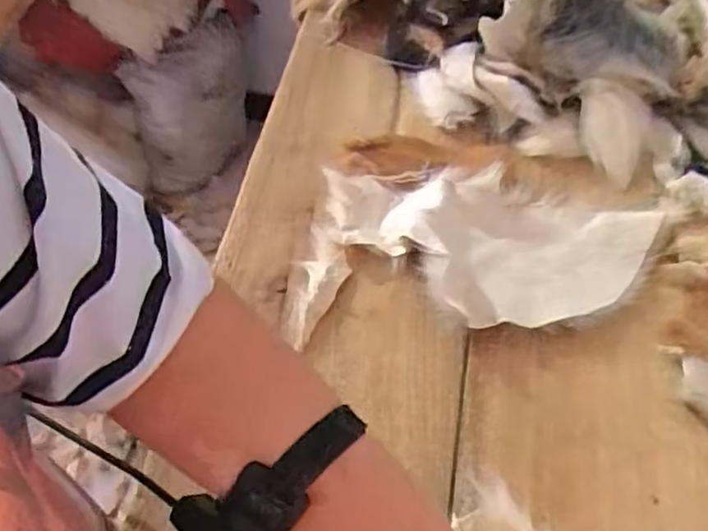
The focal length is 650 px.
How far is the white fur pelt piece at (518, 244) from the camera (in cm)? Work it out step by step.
Edge pixels: (331, 181), (657, 251)
True span ≈ 26.8 cm
Span in the image = √((657 - 331)² + (251 - 181)²) = 333 px
Distance = focal length · true span / span in the image = 650 · 26.8 / 333 = 52.3 cm
